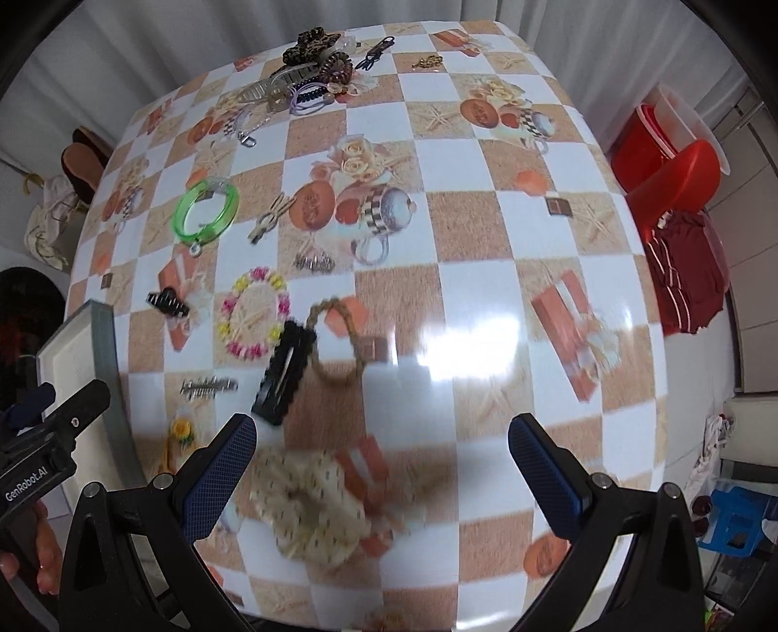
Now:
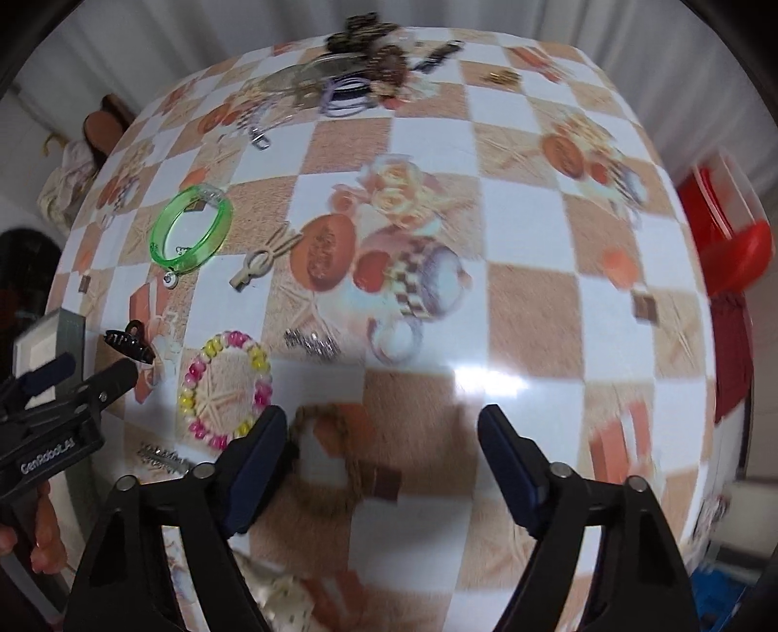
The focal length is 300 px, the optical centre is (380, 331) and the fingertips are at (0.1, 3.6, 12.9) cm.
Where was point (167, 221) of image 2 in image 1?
[184, 209]
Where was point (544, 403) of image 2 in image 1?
[484, 275]
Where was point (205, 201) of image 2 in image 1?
[212, 190]
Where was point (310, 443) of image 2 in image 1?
[323, 330]
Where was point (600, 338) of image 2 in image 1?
[523, 230]
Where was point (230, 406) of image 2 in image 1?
[260, 322]
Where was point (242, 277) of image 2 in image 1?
[257, 232]
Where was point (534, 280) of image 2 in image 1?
[462, 199]
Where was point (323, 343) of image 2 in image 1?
[322, 262]
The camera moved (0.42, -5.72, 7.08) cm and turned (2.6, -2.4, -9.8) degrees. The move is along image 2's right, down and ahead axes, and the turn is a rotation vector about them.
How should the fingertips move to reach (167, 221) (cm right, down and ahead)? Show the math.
In image 1: (184, 209)
Lens distortion: too large to triangulate
Depth ≈ 19.3 cm
Right of the camera ≈ -18.1 cm
Down from the camera ≈ -9.3 cm
Offset = (right, down, depth) - fingertips = (-18.1, -9.3, 19.3) - (0.1, 3.6, 12.9) = (-18.2, -12.9, 6.4) cm
Is that point where the fingertips would close? no
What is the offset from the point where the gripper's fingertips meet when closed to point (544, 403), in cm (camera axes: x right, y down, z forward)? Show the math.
In image 1: (484, 275)
Lens distortion: too large to triangulate
Depth ≈ 14.4 cm
Right of the camera ≈ 9.0 cm
Down from the camera ≈ 3.9 cm
Offset = (right, down, depth) - fingertips = (9.0, 3.9, 14.4) - (0.1, 3.6, 12.9) = (8.9, 0.3, 1.5) cm
Is that point where the fingertips would close? no
